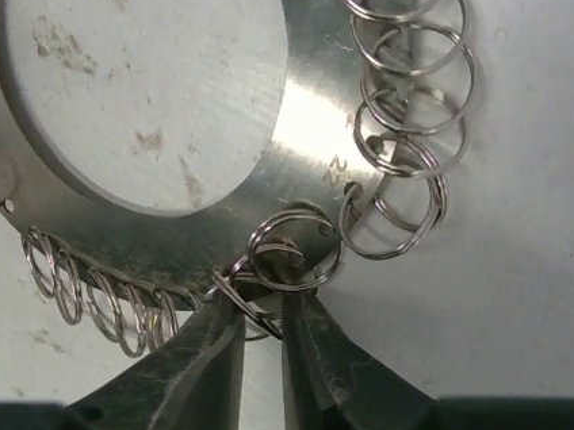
The range from the camera to pixel (566, 242) is one hundred twenty-three millimetres.
The distance of pixel (566, 242) from pixel (54, 138) is about one hundred thirty-five millimetres.
Between pixel (432, 23) and pixel (302, 166), the more distant from the lens is pixel (302, 166).
Relative to the camera, pixel (49, 364) sits at a depth of two hundred two millimetres.
The depth of pixel (94, 248) minus the depth of pixel (347, 237) comes out to thirty-two millimetres.
The distance from the camera to pixel (54, 138) is one hundred sixty-seven millimetres.
A straight line from pixel (49, 364) to pixel (302, 166) would be one hundred twenty-four millimetres long.
